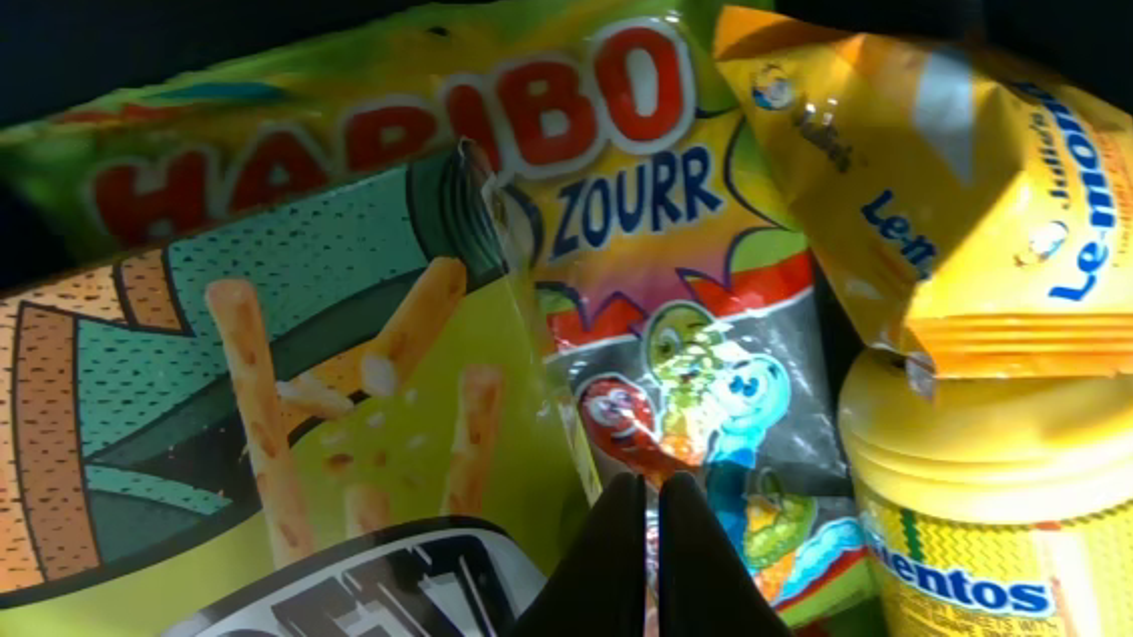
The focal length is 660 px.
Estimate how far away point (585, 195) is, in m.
0.13
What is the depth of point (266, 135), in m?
0.11
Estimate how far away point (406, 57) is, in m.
0.11
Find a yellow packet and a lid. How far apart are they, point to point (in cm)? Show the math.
Yellow packet: at (961, 173), depth ~ 9.4 cm
Lid: at (1025, 449), depth ~ 10.1 cm
Offset across the image ~ 4.4 cm
Depth offset = 10.1 - 9.4 = 0.7 cm
Distance = sqrt(offset across the image**2 + depth offset**2) = sqrt(4.4**2 + 0.7**2) = 4.5 cm
